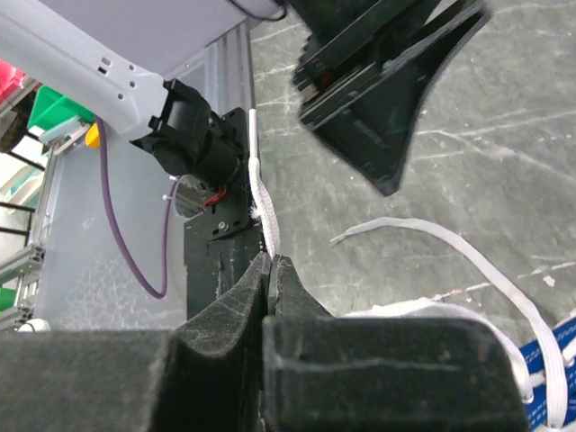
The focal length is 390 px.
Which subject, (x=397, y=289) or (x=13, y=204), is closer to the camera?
(x=397, y=289)

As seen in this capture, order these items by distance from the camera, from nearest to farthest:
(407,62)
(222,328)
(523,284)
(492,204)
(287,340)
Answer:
1. (287,340)
2. (222,328)
3. (407,62)
4. (523,284)
5. (492,204)

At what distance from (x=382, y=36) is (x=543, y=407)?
0.225 metres

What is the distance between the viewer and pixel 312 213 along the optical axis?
44.4 centimetres

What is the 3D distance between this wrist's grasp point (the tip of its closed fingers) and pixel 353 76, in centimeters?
10.7

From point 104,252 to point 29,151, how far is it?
2.089 metres

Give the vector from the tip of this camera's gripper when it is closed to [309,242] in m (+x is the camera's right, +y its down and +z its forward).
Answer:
(0.028, 0.011, 0.282)

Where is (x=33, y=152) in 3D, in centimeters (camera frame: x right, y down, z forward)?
(-150.7, -37.6, 230.5)

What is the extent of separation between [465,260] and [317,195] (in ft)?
0.581

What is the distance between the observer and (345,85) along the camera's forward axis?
194mm

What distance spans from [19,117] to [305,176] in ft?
5.199

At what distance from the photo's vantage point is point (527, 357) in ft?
0.821

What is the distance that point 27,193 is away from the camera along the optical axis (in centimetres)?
242.1

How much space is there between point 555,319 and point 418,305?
0.102 meters

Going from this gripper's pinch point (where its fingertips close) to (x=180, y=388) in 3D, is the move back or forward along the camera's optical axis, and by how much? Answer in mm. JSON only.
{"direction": "back", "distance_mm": 111}

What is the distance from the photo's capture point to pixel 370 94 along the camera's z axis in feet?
0.668

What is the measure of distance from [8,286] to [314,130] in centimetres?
84.4

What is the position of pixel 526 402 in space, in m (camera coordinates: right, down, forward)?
(0.141, 0.110, 0.227)

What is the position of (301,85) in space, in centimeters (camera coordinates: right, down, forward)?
(0.8, -7.0, 20.9)

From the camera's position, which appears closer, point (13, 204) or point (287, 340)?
point (287, 340)

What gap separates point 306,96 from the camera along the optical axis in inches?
8.30

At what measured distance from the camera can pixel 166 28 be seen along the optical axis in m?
0.664

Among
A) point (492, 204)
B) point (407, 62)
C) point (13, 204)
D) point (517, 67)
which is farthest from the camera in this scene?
point (13, 204)

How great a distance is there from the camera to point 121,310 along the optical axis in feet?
1.842

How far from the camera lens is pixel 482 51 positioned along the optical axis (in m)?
0.400

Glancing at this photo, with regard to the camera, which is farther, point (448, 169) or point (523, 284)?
point (448, 169)

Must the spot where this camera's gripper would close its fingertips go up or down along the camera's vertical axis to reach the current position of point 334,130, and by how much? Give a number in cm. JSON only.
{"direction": "up", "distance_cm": 6.6}
